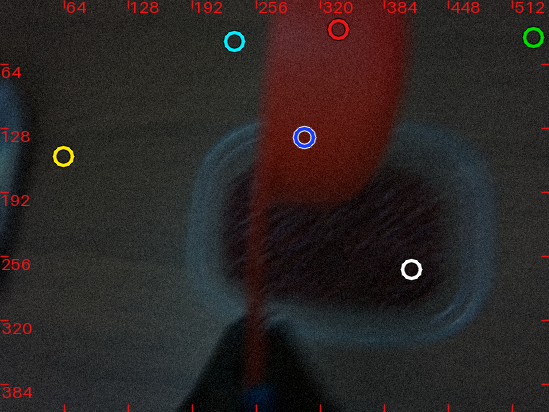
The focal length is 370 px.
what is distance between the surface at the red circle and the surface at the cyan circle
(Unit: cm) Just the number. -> 27.1
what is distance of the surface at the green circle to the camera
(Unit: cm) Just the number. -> 27.8
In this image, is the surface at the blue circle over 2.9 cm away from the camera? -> Yes.
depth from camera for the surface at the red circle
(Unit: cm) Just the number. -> 6.5
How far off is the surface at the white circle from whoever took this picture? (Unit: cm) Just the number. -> 22.6
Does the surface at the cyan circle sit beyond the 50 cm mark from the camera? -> No.
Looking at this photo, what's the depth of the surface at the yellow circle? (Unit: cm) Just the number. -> 31.2
